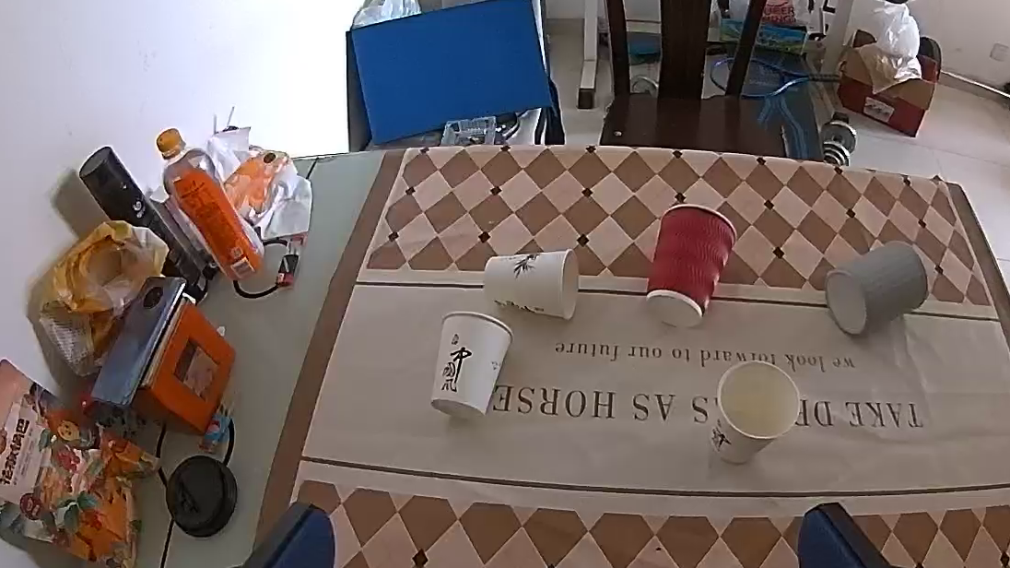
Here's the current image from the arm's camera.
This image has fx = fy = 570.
[request] Is the x-value of the white paper cup at 474,342 larger than that of the red cup at 694,242 in the image?
[reply] No.
[request] From the camera's view, is it untrue that the red cup at 694,242 is not to the right of the white paper cup at 474,342?
[reply] Yes.
[request] Scanning the photo bottom row first and moving up, which gets encountered later, the white paper cup at 474,342 or the red cup at 694,242?
[reply] The red cup.
